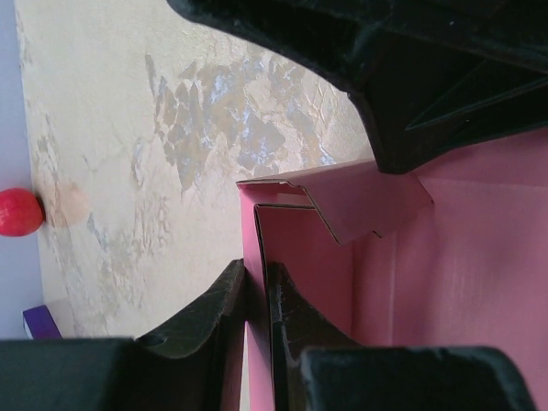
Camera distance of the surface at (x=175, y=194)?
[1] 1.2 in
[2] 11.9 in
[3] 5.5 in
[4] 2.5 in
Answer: 2
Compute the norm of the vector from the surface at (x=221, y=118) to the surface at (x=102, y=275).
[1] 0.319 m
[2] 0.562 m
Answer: 1
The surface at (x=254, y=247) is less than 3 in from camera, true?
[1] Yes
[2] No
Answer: 2
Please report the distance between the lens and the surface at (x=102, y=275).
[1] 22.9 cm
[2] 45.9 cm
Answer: 2
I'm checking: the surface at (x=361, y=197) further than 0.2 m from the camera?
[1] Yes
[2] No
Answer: 2
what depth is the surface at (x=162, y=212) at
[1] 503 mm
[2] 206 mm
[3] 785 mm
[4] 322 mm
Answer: 4
